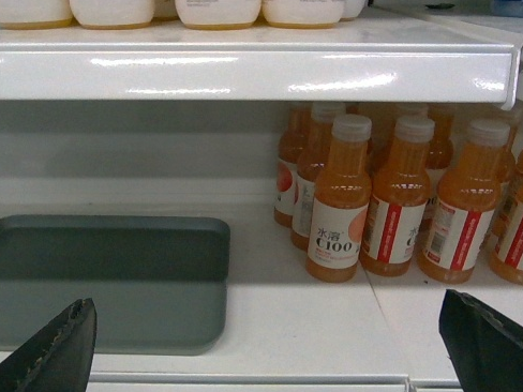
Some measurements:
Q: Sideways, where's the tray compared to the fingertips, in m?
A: 0.074 meters to the left
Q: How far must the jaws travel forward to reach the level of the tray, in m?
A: approximately 0.283 meters
